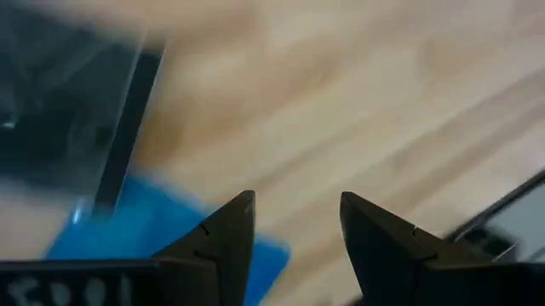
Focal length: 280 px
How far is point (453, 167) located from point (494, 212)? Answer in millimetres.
113 mm
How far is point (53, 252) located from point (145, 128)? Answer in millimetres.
119 mm
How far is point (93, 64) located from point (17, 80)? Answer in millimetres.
45 mm
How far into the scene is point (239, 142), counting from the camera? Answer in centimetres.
24.0 cm
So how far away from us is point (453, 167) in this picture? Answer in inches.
13.0 in
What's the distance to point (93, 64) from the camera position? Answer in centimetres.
18.5 cm
